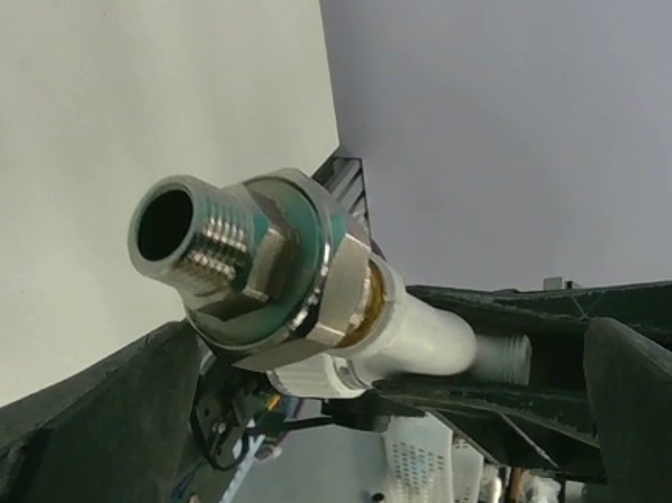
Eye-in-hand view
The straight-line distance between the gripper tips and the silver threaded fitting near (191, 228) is 0.05 m.
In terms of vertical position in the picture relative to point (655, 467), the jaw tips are further up.
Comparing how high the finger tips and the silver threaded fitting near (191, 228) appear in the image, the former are lower.
